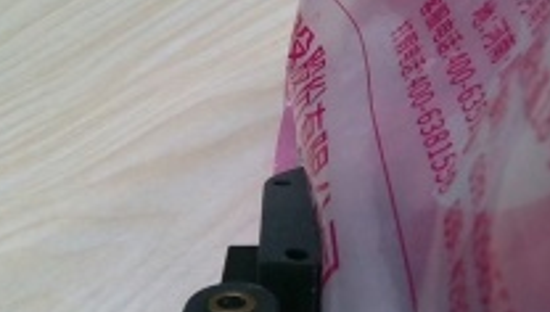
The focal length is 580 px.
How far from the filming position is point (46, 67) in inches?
8.26

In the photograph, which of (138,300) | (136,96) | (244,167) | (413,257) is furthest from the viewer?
(136,96)

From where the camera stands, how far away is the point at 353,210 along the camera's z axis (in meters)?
0.09

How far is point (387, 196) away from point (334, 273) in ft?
0.05

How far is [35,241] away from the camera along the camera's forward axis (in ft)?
0.54

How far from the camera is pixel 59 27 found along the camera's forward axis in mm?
223

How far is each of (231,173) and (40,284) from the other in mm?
60

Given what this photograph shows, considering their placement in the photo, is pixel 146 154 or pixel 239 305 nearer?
pixel 239 305

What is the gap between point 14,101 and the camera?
0.20 metres

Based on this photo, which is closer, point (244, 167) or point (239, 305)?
point (239, 305)

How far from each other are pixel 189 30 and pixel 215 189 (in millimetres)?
71

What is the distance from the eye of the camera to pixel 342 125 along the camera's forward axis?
0.331 ft

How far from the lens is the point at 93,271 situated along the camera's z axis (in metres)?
0.16

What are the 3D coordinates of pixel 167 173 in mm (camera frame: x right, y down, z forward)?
(-32, 6, 174)

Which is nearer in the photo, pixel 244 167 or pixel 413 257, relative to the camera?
pixel 413 257

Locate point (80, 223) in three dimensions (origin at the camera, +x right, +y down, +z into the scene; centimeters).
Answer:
(-5.5, 2.0, 16.6)

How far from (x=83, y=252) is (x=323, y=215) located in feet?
0.30

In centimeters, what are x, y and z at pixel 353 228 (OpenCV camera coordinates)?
(1.2, 1.1, 8.9)

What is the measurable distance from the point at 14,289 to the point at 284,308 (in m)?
0.10

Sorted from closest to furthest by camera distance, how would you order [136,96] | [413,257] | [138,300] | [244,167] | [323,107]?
[413,257] → [323,107] → [138,300] → [244,167] → [136,96]

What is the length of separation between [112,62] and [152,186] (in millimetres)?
58

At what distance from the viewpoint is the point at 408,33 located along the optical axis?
0.10m

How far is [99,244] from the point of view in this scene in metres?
0.16
